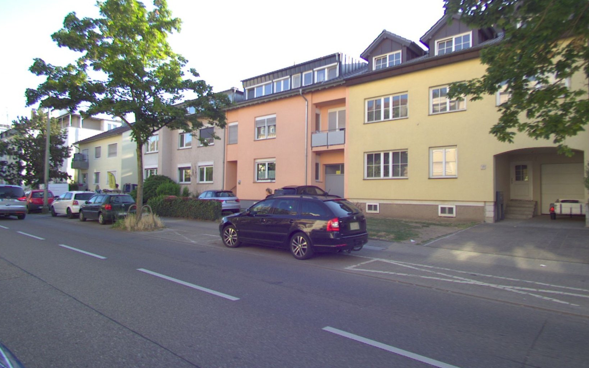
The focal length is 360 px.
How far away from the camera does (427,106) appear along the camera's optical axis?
17910 millimetres

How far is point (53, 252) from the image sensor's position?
27.3 feet

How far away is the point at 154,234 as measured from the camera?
41.6 ft

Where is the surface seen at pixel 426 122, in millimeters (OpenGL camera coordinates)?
(6580, 2981, -17910)

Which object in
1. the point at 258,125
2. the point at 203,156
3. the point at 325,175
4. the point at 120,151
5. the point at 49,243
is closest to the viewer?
the point at 49,243

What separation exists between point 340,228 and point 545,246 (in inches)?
248

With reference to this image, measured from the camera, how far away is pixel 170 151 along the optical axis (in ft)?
109

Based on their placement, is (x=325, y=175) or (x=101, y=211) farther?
(x=325, y=175)

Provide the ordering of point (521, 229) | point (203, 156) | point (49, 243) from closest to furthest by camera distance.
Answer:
point (49, 243) → point (521, 229) → point (203, 156)

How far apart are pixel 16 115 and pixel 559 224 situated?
51794 millimetres

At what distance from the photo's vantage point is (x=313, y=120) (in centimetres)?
2291

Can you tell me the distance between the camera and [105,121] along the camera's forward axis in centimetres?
5564

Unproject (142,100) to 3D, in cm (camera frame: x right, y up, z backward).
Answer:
(-600, 319, -1395)

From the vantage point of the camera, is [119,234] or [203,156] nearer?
[119,234]

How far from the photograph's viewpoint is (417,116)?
1822 centimetres

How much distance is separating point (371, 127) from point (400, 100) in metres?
2.04

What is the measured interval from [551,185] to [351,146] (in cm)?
1077

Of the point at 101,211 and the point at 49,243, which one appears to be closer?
the point at 49,243

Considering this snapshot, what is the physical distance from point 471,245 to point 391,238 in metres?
2.28

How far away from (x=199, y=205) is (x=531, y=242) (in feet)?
45.0

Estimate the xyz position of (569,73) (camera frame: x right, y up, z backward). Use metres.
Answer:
(5.11, 2.00, -6.71)

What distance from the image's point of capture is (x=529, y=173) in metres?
22.5

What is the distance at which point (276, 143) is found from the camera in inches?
964
